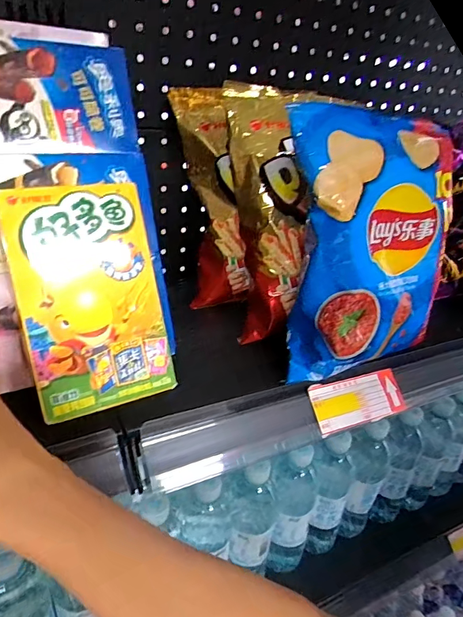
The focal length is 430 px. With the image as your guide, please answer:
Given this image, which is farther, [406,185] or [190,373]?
[190,373]

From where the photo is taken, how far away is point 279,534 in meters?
0.572

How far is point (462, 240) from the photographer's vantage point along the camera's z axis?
47.8cm

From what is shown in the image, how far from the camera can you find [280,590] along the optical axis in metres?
0.295

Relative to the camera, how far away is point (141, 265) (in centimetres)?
30.7

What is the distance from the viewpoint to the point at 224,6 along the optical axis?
0.412m

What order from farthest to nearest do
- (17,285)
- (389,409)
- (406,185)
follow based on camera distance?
(389,409), (406,185), (17,285)

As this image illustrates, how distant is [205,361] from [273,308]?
102mm

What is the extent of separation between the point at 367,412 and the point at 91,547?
24.0cm

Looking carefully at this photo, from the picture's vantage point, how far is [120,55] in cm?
34.5

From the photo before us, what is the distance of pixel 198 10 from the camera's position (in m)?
0.406

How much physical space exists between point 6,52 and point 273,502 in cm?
53.4

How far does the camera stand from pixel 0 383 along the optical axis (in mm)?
305

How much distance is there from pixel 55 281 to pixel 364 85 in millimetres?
437

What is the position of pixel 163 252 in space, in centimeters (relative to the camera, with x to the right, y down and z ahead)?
(-8.1, -6.7, 51.4)

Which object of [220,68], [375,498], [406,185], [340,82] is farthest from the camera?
[375,498]

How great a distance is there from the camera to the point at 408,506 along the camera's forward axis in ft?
2.296

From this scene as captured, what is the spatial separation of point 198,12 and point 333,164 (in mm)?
230

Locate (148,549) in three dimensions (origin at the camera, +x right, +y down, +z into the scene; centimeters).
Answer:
(-4.6, 13.5, 23.9)

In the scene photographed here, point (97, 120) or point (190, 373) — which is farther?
point (190, 373)

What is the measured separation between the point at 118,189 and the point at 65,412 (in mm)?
154

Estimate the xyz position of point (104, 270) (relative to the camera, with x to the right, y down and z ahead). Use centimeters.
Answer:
(-8.7, -2.6, 29.4)
